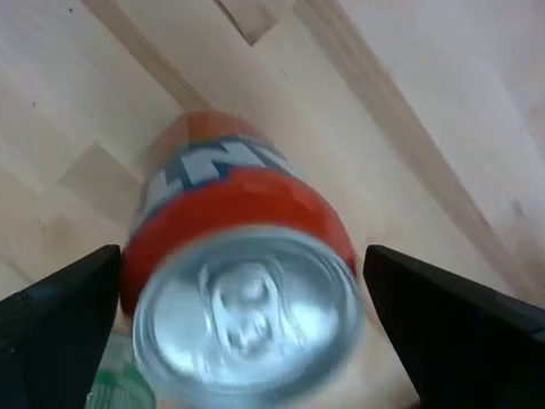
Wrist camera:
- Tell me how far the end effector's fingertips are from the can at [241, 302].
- Approx. 1.1 inches.
